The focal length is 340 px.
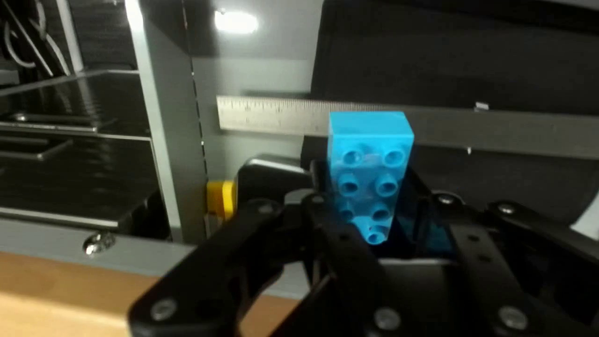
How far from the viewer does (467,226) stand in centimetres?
10.3

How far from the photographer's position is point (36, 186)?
35.0cm

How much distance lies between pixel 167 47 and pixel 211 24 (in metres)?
0.04

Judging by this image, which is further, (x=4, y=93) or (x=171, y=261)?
(x=4, y=93)

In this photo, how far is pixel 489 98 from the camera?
0.769ft

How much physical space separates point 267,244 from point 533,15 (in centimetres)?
20.6

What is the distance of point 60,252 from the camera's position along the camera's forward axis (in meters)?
0.26

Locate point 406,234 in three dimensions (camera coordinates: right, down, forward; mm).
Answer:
(42, 26, 138)

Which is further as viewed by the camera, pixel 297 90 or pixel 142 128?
pixel 142 128

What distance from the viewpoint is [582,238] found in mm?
103

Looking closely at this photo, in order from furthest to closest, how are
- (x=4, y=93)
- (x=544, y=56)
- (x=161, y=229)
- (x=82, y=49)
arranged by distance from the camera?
(x=82, y=49), (x=4, y=93), (x=161, y=229), (x=544, y=56)

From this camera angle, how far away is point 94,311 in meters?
0.21

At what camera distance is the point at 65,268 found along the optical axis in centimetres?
24.4

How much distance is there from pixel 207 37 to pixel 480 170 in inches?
9.41

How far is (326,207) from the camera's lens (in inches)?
4.77

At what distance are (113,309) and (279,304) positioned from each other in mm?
102

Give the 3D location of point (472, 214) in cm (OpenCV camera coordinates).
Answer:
(6.0, 1.5, 12.0)

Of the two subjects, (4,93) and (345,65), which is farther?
(4,93)

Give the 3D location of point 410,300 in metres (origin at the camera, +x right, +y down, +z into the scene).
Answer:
(0.026, 0.031, 0.082)

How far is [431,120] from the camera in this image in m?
0.23

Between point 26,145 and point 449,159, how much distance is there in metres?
0.51

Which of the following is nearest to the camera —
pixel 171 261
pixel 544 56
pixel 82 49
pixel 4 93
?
pixel 544 56

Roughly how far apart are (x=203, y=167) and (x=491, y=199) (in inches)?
9.74
